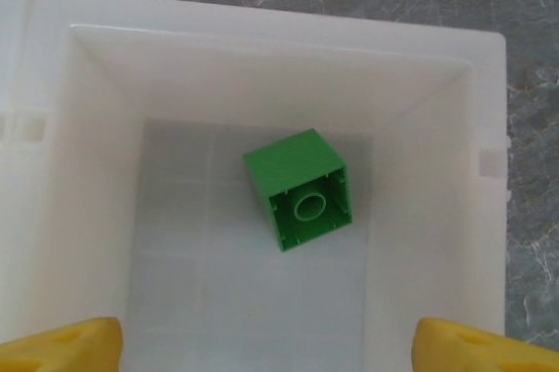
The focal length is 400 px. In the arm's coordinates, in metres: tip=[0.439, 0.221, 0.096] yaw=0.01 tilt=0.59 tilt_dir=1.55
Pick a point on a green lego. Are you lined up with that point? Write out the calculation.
Green lego: pixel (299, 189)
Where the gripper would land: (265, 296)
Gap right in the picture ≈ 0.012 m
Gap up in the picture ≈ 0.042 m
Picture right, in the arm's axes = (cos(yaw), sin(yaw)) = (cos(0.01), sin(0.01)) = (1.000, 0.010)
Picture up, in the arm's axes = (-sin(yaw), cos(yaw)) = (-0.010, 1.000)
Move = gap right * picture right + gap up * picture up = 0.012 * (1.000, 0.010) + 0.042 * (-0.010, 1.000) = (0.012, 0.042) m
Target = tip + move = (0.439, 0.221) + (0.012, 0.042) = (0.451, 0.263) m
Distance to move = sqrt(0.012^2 + 0.042^2) = 0.044 m
Lined up (within 0.02 m)? 0.044 >= 0.02, so no
